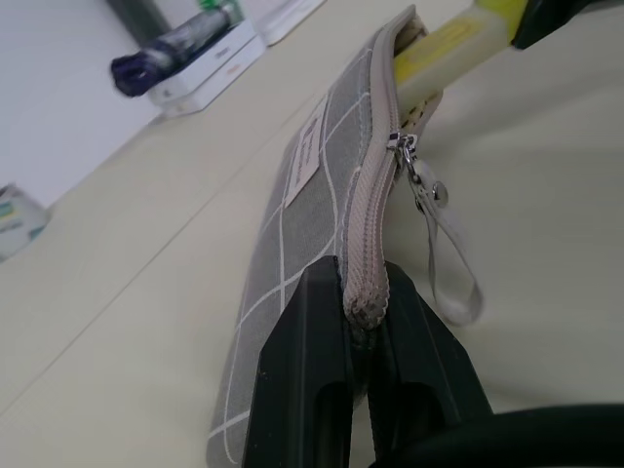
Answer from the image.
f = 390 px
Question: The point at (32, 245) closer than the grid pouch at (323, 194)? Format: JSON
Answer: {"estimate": false}

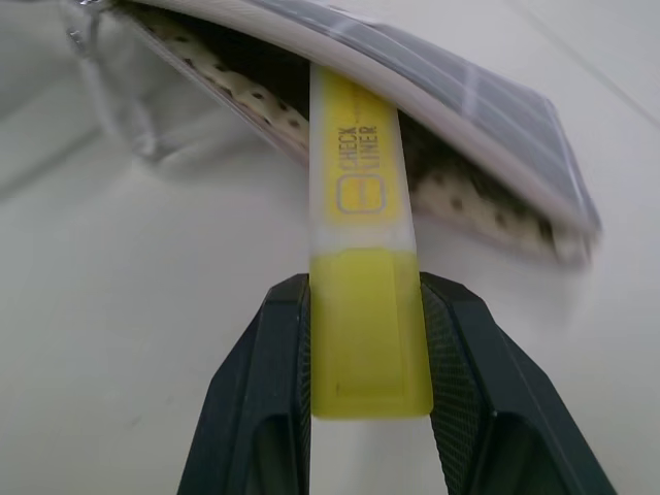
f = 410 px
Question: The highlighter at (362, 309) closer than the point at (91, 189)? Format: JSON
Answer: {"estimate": true}

